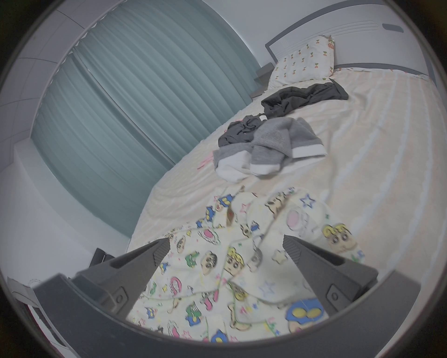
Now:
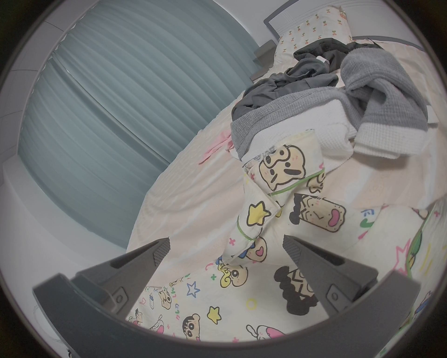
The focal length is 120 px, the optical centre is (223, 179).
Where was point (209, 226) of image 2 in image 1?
[197, 199]
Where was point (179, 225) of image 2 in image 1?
[182, 202]
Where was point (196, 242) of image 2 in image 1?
[190, 207]
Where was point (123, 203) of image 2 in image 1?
[130, 194]
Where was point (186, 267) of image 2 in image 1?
[183, 218]
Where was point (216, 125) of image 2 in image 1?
[213, 140]
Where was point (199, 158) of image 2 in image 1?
[198, 164]
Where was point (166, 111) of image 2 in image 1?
[175, 121]
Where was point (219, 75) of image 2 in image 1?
[222, 92]
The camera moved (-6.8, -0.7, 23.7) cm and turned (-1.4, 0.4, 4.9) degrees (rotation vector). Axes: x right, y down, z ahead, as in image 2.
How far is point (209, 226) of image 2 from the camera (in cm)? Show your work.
Same point in image 1: (197, 199)
Lens distortion: small
With the camera's turn undone = (197, 199) rotated by (1.4, -0.4, -4.9) degrees = (198, 198)
Parallax in y = 198 - 226 = -28 px
Pixels from centre = 198 - 179 = 19 px
Depth = (focal length * move down - pixels from centre * move ahead) / parallax = (120 * (-0.7) - 19 * 23.7) / (-28) = (-84 - 450.3) / (-28) = -534.3 / (-28) = 19.1 cm
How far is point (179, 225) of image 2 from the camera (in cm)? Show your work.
Same point in image 1: (182, 202)
Lens distortion: small
With the camera's turn undone = (182, 202) rotated by (1.4, -0.4, -4.9) degrees = (183, 202)
Parallax in y = 202 - 225 = -23 px
Pixels from centre = 202 - 179 = 23 px
Depth = (focal length * move down - pixels from centre * move ahead) / parallax = (120 * (-0.7) - 23 * 23.7) / (-23) = (-84 - 545.1) / (-23) = -629.1 / (-23) = 27.4 cm
